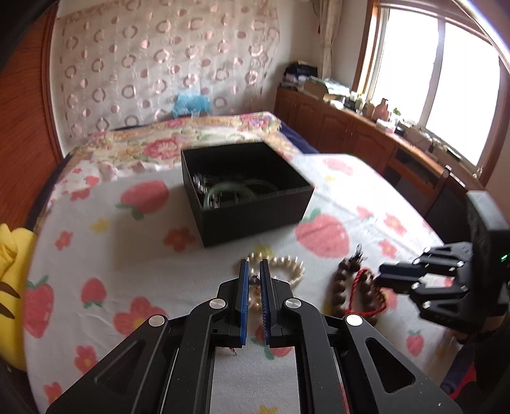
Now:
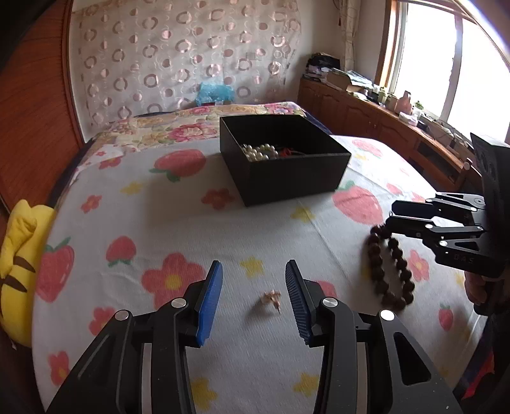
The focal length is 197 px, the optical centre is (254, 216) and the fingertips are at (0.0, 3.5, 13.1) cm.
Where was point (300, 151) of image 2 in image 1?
[265, 180]
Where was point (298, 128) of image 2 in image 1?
[263, 158]
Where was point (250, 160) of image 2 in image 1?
[203, 209]
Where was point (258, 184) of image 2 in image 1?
[213, 228]
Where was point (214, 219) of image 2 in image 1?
[175, 261]
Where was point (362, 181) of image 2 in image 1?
[329, 208]
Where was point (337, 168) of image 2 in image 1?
[299, 203]
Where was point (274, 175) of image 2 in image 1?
[229, 219]
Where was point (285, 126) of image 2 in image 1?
[250, 156]
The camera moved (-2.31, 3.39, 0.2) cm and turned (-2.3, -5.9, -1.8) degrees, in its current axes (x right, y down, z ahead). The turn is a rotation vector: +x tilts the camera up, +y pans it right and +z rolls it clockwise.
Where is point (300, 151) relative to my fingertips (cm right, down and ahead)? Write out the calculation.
In image 1: (265, 180)
Lens distortion: too large to triangulate
Depth: about 28.6 cm
Right of the camera: about 7.1 cm
Down from the camera: about -10.2 cm
From the fingertips = (right, down, depth) - fingertips = (7.1, -10.2, 28.6) - (0.0, 3.5, 13.1) = (7.1, -13.7, 15.5) cm
Would closing now pinch that exact spot? no
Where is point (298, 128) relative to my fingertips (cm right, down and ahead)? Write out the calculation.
In image 1: (263, 158)
Lens distortion: too large to triangulate
Depth: about 27.8 cm
Right of the camera: about 6.8 cm
Down from the camera: about -13.7 cm
From the fingertips = (right, down, depth) - fingertips = (6.8, -13.7, 27.8) - (0.0, 3.5, 13.1) = (6.8, -17.2, 14.7) cm
Would closing now pinch that exact spot? no
